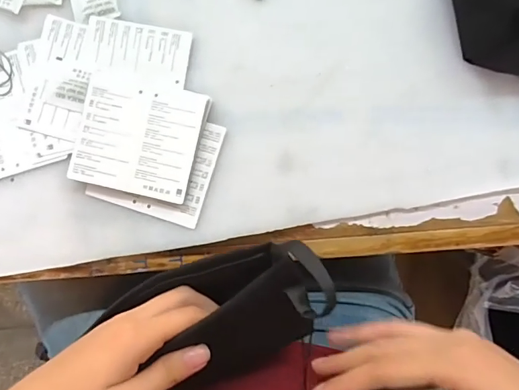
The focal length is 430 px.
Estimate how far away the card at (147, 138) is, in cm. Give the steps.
Endpoints: (81, 118), (197, 147)
Physical size ≈ 10.2 cm
Apparent size = √((197 - 81)² + (147 - 118)²) = 120 px
Depth = focal length × physical size / apparent size = 430 × 10.2 / 120 = 36.5 cm
